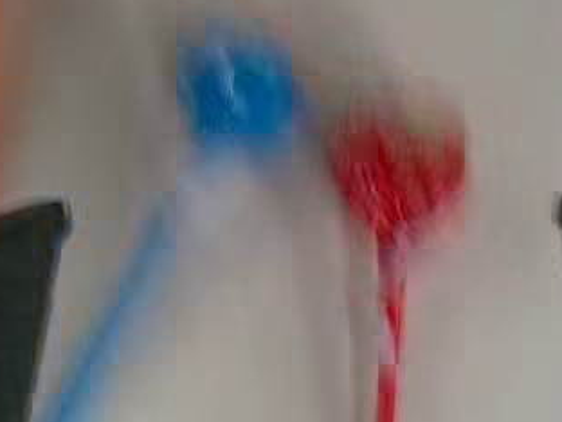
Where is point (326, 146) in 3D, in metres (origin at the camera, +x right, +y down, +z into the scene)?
(0.009, -0.013, 0.145)

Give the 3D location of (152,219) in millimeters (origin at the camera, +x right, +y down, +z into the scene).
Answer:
(-25, 1, 139)

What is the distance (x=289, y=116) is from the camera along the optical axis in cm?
14.3

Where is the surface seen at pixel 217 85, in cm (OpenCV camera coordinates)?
(-1.3, -2.5, 14.0)

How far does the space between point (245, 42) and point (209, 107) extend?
0.050 feet

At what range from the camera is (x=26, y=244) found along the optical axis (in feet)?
0.29

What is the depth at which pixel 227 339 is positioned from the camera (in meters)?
0.14

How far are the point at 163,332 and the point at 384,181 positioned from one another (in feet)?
0.18

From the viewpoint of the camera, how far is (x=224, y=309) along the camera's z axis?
0.14 meters

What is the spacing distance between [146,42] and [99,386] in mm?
67

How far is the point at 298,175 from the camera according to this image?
0.14 meters

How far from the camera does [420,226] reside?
14.8 cm

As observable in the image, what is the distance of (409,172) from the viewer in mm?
147

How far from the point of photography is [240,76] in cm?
14.0

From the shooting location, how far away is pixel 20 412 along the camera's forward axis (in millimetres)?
89
